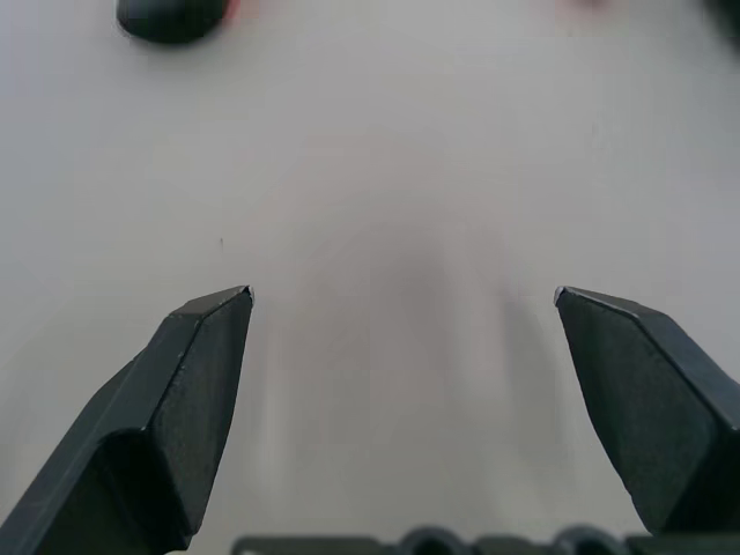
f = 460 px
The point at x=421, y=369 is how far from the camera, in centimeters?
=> 13.4 cm.
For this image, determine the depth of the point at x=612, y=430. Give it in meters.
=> 0.080 m.
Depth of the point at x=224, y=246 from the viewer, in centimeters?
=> 14.4 cm.
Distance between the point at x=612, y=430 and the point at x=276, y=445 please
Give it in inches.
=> 3.3 in.
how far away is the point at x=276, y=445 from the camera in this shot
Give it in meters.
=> 0.124 m.
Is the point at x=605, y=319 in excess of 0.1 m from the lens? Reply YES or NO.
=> NO.
